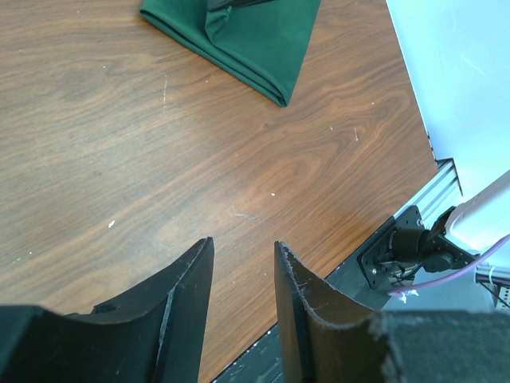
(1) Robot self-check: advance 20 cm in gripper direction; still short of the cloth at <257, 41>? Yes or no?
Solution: yes
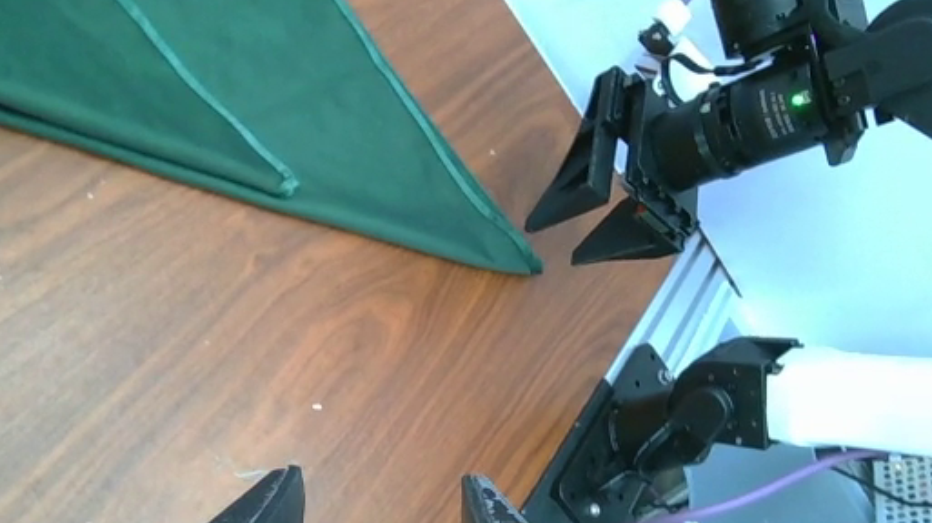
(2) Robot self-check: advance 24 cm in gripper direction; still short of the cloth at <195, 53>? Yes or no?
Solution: yes
